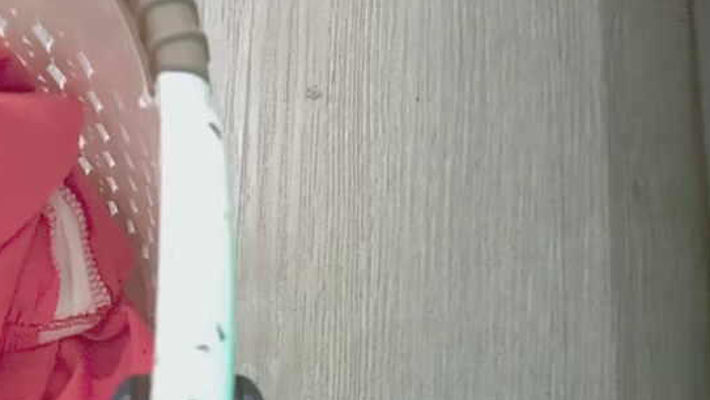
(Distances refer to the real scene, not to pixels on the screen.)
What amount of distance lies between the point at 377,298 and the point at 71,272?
0.407 feet

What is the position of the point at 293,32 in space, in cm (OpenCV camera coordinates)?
(-2.7, -7.1, 28.7)

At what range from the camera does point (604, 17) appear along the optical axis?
1.022 feet

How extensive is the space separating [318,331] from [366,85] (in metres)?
0.10

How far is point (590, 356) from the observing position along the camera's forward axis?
0.879 ft

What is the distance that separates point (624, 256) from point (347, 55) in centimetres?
13.4

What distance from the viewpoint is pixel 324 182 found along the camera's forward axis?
0.884ft

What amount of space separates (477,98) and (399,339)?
4.11 inches

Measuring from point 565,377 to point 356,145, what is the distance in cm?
11.8

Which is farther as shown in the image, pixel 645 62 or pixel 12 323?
pixel 645 62

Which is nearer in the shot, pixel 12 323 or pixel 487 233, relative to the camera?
pixel 12 323

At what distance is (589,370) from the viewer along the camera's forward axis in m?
0.27

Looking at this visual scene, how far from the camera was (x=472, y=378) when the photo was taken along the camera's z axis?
256 millimetres

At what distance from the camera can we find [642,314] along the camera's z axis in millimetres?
277

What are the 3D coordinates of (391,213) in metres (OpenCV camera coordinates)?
(0.013, 0.006, 0.270)

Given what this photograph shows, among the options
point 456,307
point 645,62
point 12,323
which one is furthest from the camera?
point 645,62

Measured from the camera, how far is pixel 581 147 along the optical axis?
0.959 ft

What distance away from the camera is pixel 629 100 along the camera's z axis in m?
0.30

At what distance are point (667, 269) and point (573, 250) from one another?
1.43 inches

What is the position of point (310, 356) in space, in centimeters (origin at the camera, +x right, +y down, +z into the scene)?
(-1.6, 6.0, 24.7)

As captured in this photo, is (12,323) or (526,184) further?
(526,184)

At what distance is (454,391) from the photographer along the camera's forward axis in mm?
253

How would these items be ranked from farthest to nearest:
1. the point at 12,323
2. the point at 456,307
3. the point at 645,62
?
the point at 645,62 → the point at 456,307 → the point at 12,323
